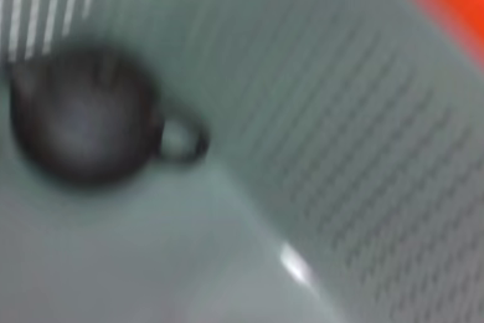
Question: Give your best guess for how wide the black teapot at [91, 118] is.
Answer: 75 mm

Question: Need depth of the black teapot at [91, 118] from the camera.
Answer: 365 mm

